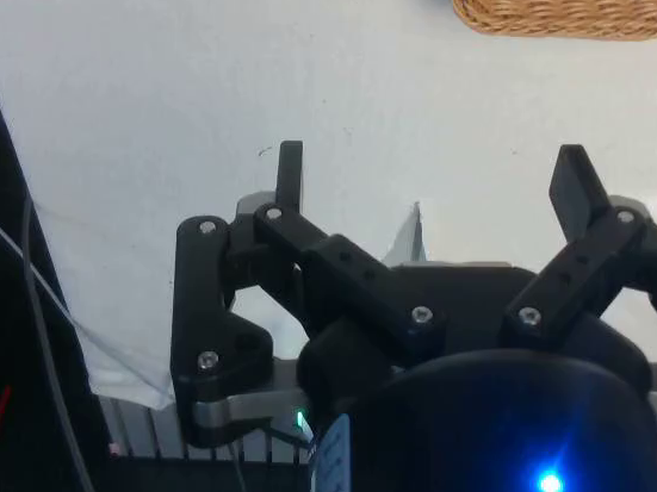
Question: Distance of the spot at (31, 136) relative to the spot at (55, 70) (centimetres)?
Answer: roughly 8.0 cm

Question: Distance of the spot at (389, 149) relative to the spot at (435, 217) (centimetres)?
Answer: roughly 9.5 cm

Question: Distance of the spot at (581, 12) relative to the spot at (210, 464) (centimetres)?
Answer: roughly 83.6 cm

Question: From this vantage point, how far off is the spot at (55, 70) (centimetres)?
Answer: It's 61.8 cm away.

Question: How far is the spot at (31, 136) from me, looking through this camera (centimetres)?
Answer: About 66.8 cm from the camera.

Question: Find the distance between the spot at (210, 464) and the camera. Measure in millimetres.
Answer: Around 1087 mm.

